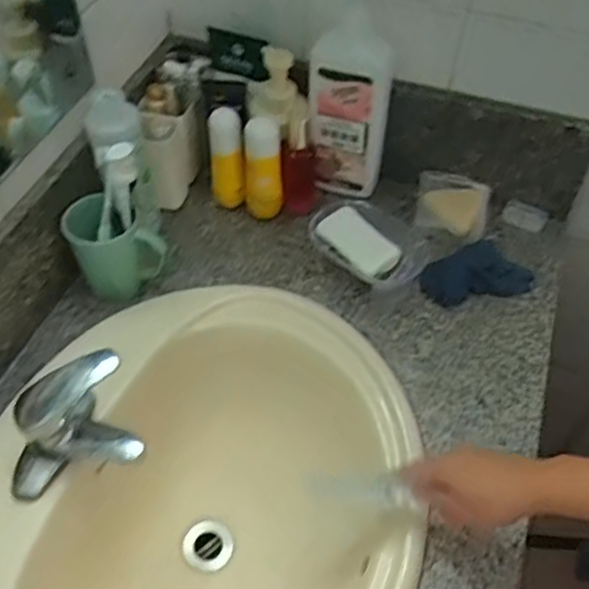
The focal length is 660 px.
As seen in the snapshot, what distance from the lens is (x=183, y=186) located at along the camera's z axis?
903 millimetres

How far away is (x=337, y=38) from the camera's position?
0.789 m

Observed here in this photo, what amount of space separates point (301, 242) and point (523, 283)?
28.7cm

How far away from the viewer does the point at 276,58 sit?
0.810 meters

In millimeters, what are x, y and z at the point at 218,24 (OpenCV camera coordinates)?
(-96, -341, 836)

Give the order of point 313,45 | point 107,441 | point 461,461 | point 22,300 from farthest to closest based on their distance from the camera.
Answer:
point 313,45 → point 22,300 → point 107,441 → point 461,461

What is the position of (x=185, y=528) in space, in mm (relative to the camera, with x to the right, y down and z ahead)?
(-125, 269, 758)

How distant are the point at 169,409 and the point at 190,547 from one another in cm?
16.5

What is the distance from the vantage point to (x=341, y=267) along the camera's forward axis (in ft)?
2.665

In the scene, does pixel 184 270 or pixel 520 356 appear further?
pixel 184 270

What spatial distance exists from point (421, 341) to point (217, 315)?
0.242 m

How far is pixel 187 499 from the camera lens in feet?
2.499

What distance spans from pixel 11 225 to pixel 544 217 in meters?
0.664

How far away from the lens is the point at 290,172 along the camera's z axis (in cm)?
83.9

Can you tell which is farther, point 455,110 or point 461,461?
point 455,110

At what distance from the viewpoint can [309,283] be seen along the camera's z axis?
83.5cm

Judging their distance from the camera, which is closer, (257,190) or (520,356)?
(520,356)

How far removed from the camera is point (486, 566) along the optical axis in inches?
24.59

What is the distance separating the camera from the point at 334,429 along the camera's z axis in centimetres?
74.4

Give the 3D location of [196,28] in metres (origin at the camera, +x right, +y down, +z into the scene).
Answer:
(-0.127, -0.345, 0.857)

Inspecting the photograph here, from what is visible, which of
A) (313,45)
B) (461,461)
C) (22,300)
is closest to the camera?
(461,461)

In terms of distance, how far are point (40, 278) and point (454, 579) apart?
546mm

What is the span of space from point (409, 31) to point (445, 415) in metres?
0.508
